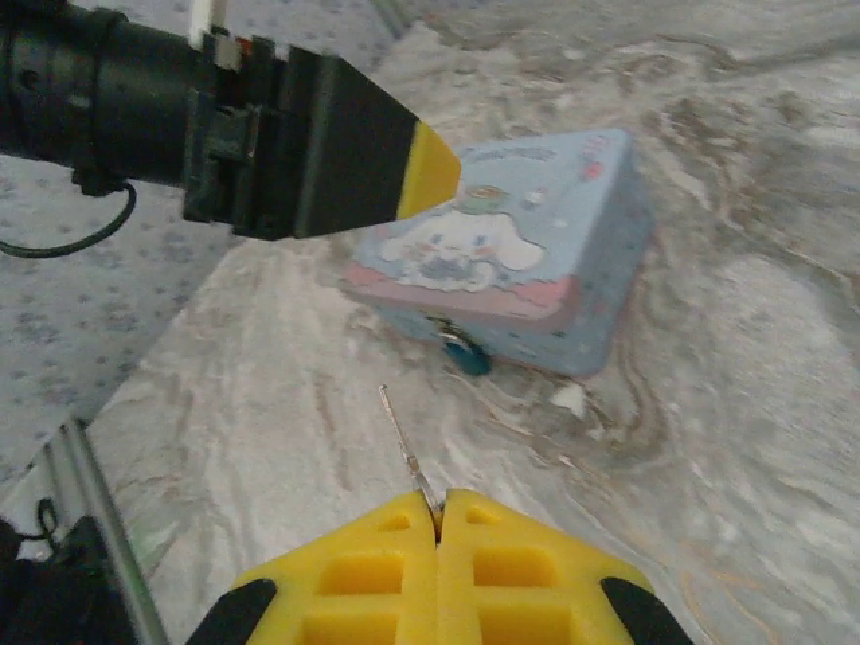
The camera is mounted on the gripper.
- the padlock at [469, 355] depth (from camera): 33.8 cm
- the pastel blue-and-pink cartoon tin at [538, 269] est. width: 19.3 cm
- camera range to the pastel blue-and-pink cartoon tin at [538, 269]: 27.3 cm
